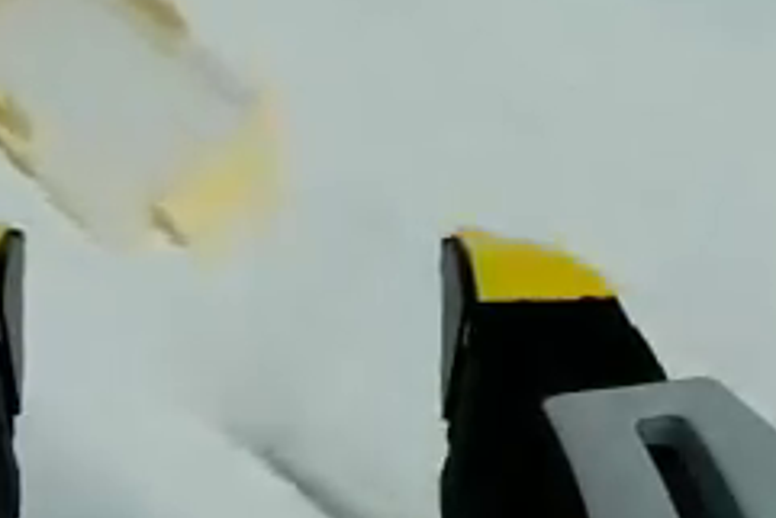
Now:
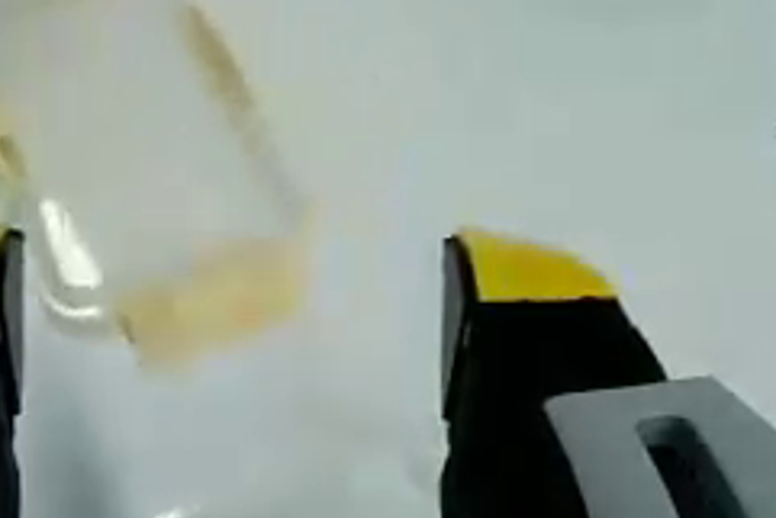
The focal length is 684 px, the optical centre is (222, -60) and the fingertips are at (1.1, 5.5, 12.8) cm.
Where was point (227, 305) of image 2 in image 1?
[226, 185]
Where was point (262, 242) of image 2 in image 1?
[235, 135]
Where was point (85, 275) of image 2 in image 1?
[102, 197]
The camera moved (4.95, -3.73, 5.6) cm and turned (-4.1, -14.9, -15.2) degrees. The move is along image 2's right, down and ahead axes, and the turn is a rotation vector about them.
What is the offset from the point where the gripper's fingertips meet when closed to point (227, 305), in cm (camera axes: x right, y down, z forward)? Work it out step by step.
Match in image 1: (226, 185)
Lens distortion: too large to triangulate
Depth by eye ≈ 21.2 cm
Right of the camera ≈ 0.2 cm
Down from the camera ≈ 12.6 cm
From the fingertips = (right, down, depth) − fingertips = (0.2, 12.6, 21.2) − (1.1, 5.5, 12.8) = (-0.9, 7.1, 8.4) cm
Between the fingers? no
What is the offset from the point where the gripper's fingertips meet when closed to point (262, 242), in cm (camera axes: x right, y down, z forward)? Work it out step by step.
Match in image 1: (235, 135)
Lens distortion: too large to triangulate
Depth by eye ≈ 23.7 cm
Right of the camera ≈ 1.5 cm
Down from the camera ≈ 11.3 cm
From the fingertips = (right, down, depth) − fingertips = (1.5, 11.3, 23.7) − (1.1, 5.5, 12.8) = (0.4, 5.8, 10.9) cm
Between the fingers? no
